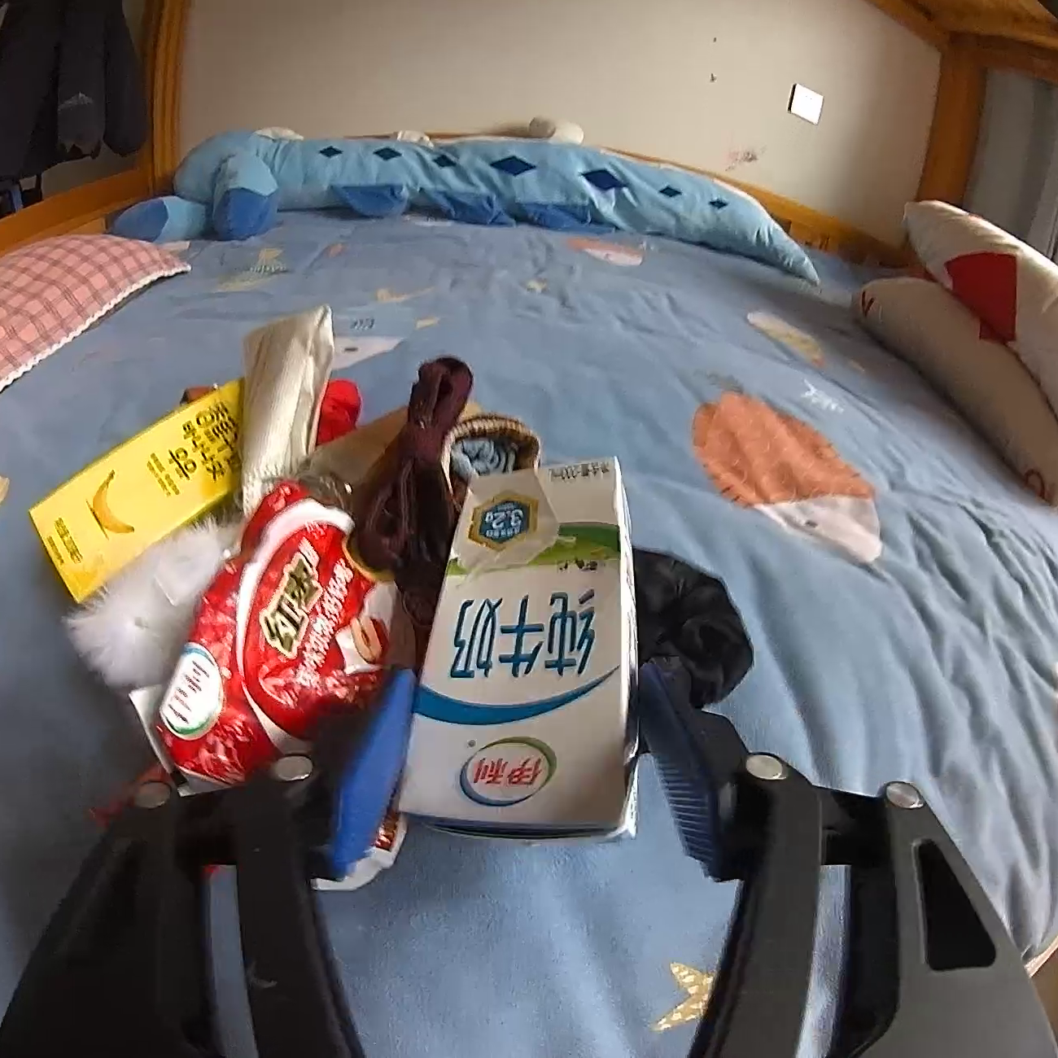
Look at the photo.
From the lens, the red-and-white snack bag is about 4.8 in away.
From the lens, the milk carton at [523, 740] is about 4.0 in away.
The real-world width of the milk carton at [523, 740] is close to 2.0 in.
